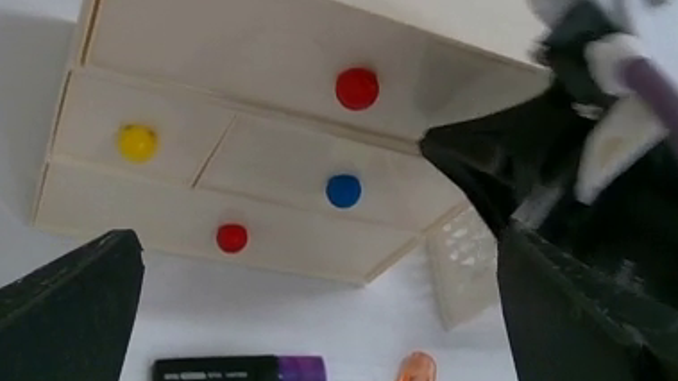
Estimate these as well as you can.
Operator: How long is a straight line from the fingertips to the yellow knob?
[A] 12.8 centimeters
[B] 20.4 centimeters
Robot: [B]
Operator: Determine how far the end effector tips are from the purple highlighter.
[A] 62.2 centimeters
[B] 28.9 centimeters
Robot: [B]
